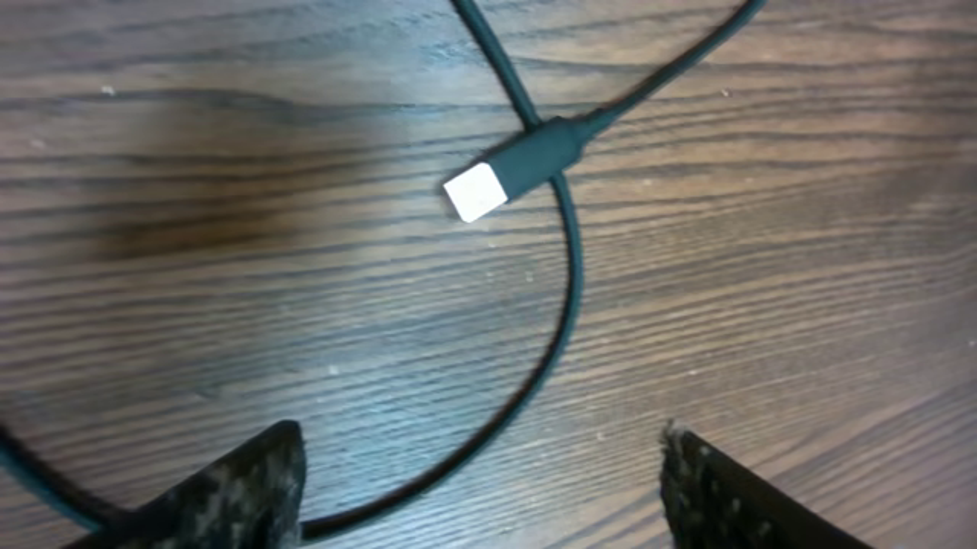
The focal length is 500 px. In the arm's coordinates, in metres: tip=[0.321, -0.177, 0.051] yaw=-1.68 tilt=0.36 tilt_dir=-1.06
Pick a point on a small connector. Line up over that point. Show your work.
Small connector: pixel (516, 166)
Spot straight below the gripper: (429, 339)
Error right in the image: about 0.022 m
Error up in the image: about 0.052 m
Image right, in the arm's axes = (cos(yaw), sin(yaw)) = (cos(-1.68), sin(-1.68)) = (-0.109, -0.994)
Image up, in the arm's axes = (-sin(yaw), cos(yaw)) = (0.994, -0.109)
Move = error right * image right + error up * image up = 0.022 * (-0.109, -0.994) + 0.052 * (0.994, -0.109) = (0.049, -0.028) m
Goal = tip + move = (0.321, -0.177) + (0.049, -0.028) = (0.370, -0.205) m
Length of the move = sqrt(0.049^2 + (-0.028)^2) = 0.056 m
Lined up before moving (within 0.02 m)? 0.056 >= 0.02, so no
